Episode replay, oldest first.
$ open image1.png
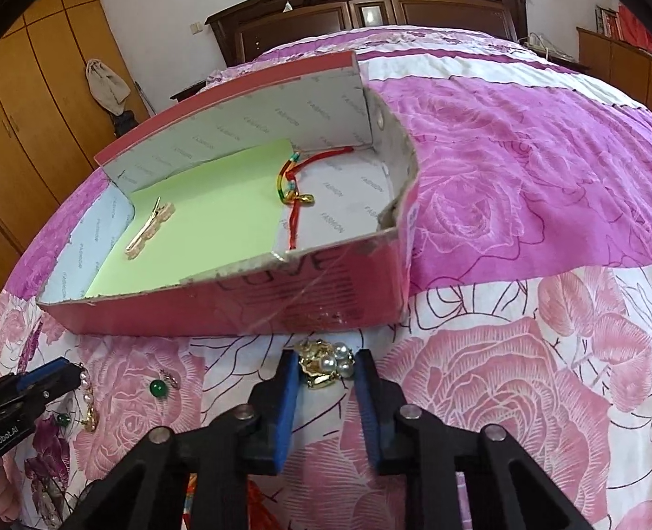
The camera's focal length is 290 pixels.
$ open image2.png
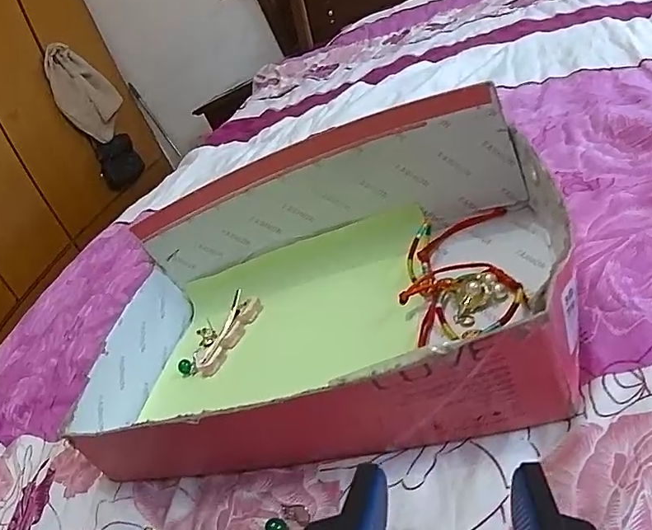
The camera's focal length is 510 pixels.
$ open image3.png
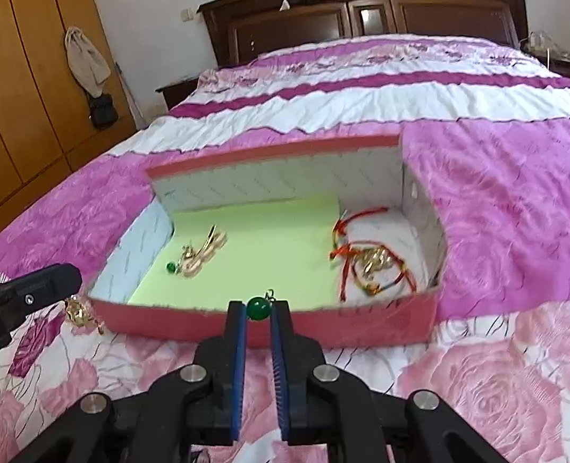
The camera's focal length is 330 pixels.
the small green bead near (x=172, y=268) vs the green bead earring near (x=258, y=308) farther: The small green bead.
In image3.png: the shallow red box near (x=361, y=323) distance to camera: 18.9 cm.
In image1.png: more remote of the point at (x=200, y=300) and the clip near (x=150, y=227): The clip near (x=150, y=227).
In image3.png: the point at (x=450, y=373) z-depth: 17.3 cm.
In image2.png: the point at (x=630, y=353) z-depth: 16.8 cm.
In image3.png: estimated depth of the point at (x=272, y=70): 131.0 cm.
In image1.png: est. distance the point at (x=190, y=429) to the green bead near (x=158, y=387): 3.2 cm.
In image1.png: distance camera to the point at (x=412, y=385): 9.6 cm.
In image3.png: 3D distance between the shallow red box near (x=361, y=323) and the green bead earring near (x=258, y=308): 9.5 cm.
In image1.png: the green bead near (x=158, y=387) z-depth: 11.9 cm.
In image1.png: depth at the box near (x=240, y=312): 11.1 cm.
